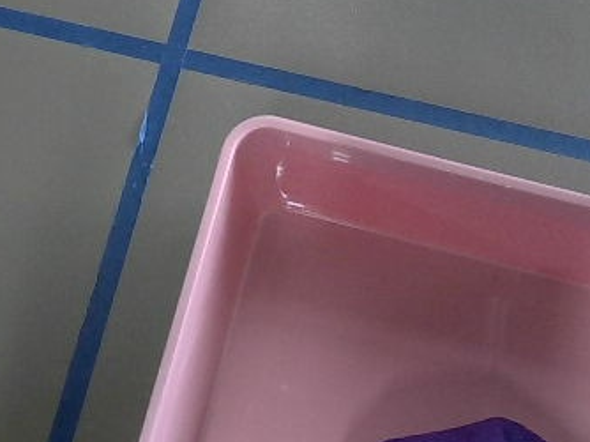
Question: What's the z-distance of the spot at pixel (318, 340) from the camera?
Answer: 356 mm

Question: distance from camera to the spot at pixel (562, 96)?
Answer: 379 mm

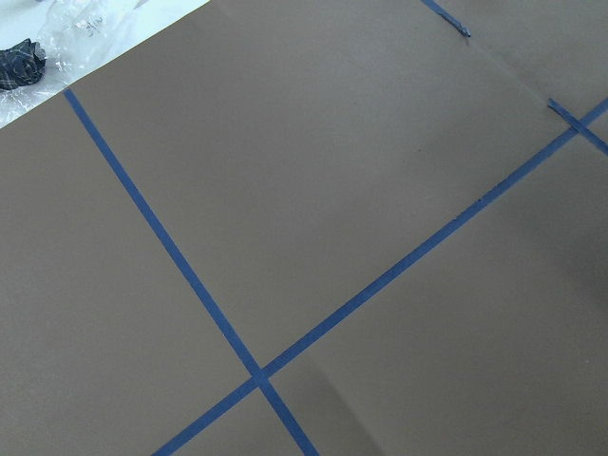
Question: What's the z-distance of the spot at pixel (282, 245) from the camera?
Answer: 426 mm

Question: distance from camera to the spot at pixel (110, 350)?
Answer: 403 mm

